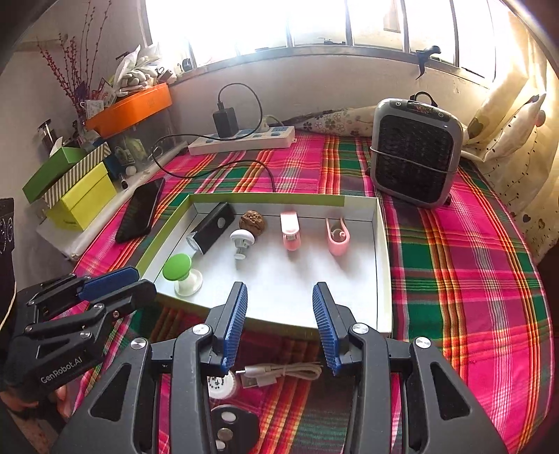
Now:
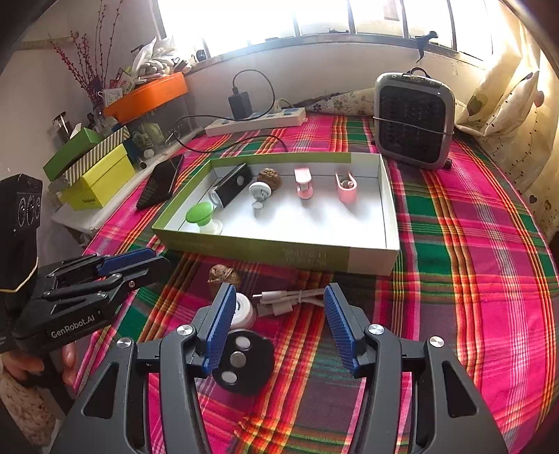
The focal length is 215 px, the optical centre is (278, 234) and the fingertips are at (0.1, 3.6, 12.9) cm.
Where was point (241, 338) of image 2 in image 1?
[226, 414]
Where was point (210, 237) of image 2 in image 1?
[188, 303]
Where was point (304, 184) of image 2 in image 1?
[290, 235]
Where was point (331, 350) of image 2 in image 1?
[313, 419]
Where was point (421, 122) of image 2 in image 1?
[424, 158]
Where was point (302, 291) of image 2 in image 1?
[286, 366]
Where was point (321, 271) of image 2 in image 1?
[306, 341]
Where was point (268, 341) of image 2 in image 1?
[253, 415]
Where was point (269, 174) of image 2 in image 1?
[252, 219]
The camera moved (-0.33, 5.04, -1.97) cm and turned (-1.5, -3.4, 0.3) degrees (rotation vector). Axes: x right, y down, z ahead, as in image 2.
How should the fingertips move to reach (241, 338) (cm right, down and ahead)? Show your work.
In image 1: (226, 414)
Lens distortion: too large to triangulate
Depth by eye ≈ 13.0 cm
Right of the camera ≈ -2.5 cm
Down from the camera ≈ 7.0 cm
From the fingertips = (right, down, depth) - fingertips = (-2.5, 7.0, 13.0) - (0.1, 3.6, 12.9) = (-2.6, 3.4, 0.1) cm
Is that point where the fingertips would close? no
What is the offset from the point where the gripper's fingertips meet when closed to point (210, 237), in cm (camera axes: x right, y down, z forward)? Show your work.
In image 1: (188, 303)
Lens distortion: too large to triangulate
Depth by eye ≈ 18.4 cm
Right of the camera ≈ -6.0 cm
Down from the camera ≈ 0.3 cm
From the fingertips = (right, down, depth) - fingertips = (-6.0, 0.3, 18.4) - (0.1, 3.6, 12.9) = (-6.1, -3.3, 5.5) cm
Is that point where the fingertips would close? no
